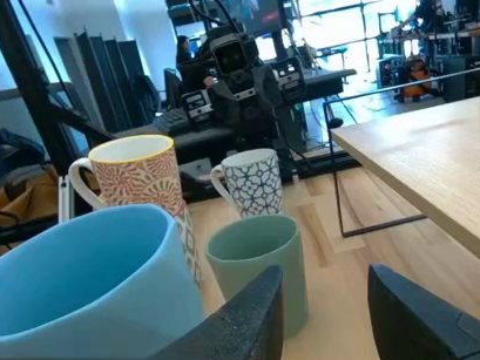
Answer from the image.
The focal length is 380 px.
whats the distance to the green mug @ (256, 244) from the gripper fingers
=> The straight-line distance between the gripper tips and the green mug @ (256, 244) is 293 millimeters.
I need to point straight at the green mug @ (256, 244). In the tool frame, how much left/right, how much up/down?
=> To center the green mug @ (256, 244) on the tool axis, the gripper moves 49 millimeters left and 115 millimeters down.
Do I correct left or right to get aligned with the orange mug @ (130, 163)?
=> Relative to my fingers, the orange mug @ (130, 163) is on my left.
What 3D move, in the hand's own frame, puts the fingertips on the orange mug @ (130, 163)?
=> Measured from the fingertips in the end effector's frame, the orange mug @ (130, 163) lies 167 millimeters left, 28 millimeters down and 263 millimeters forward.
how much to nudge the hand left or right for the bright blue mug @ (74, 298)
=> The left/right displacement of the bright blue mug @ (74, 298) relative to the tool tip is 120 millimeters left.
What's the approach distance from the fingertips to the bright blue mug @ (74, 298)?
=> The approach-axis offset between the TCP and the bright blue mug @ (74, 298) is 66 millimeters.
